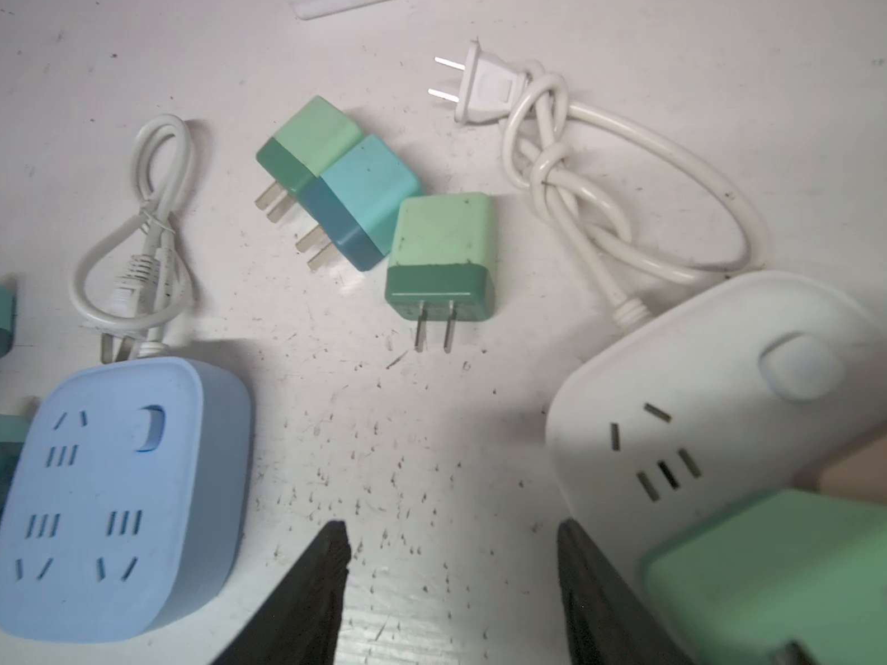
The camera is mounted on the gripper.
Were the photo printed and hung upside down on a wall, which of the blue socket cube at pixel (114, 499) or the white socket cube at pixel (701, 388) would be seen nearer the floor?
=> the white socket cube
In a mirrored copy of this image, which would be further left, the white socket cube at pixel (701, 388) or the blue socket cube at pixel (114, 499)?
=> the white socket cube
When painting this scene from back to front, would the green plug at pixel (817, 574) be painted before the blue socket cube at pixel (114, 499)?
=> no
If this photo were mirrored side-to-side, on which side of centre would the green plug at pixel (817, 574) be: right or left?
=> left
Along the camera's left-right direction, which way would the green plug at pixel (817, 574) have to move to get farther from the blue socket cube at pixel (114, 499): right or left?
=> right
If the camera pans steadily, which direction, left or right, keeps the white socket cube at pixel (701, 388) in view the longest?
=> right
